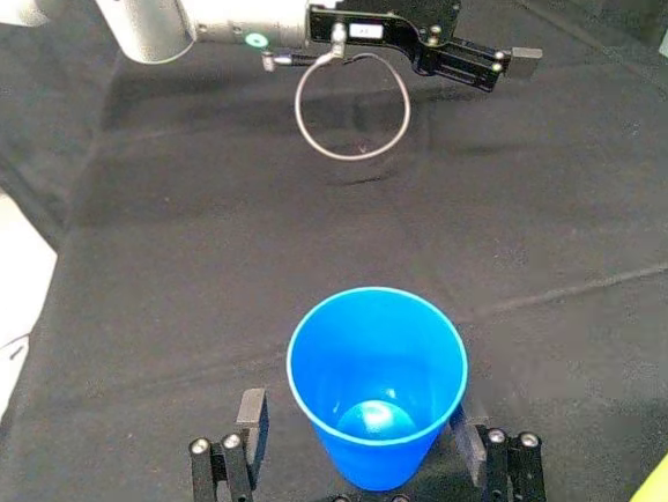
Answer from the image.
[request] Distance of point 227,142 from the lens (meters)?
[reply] roughly 0.412m
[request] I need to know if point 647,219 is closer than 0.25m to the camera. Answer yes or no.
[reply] no
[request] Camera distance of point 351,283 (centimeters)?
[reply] roughly 29.2cm
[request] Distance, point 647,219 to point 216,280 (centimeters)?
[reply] roughly 30.2cm
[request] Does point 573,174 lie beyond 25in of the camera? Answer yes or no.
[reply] no
